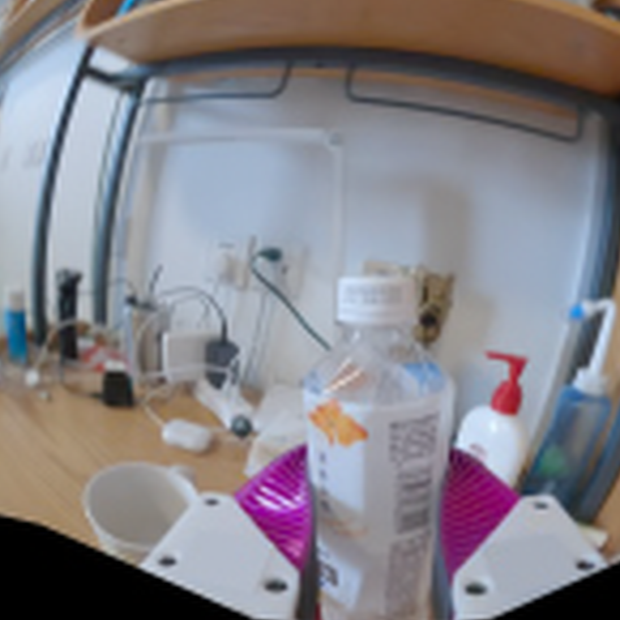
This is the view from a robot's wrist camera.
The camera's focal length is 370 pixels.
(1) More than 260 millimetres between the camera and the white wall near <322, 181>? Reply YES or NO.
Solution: YES
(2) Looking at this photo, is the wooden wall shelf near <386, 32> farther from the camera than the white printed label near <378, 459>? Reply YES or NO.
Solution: YES
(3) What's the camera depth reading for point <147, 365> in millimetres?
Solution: 562
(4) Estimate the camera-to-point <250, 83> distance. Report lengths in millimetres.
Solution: 579
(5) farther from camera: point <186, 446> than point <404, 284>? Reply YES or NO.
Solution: YES
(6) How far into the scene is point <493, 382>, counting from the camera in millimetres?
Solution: 547
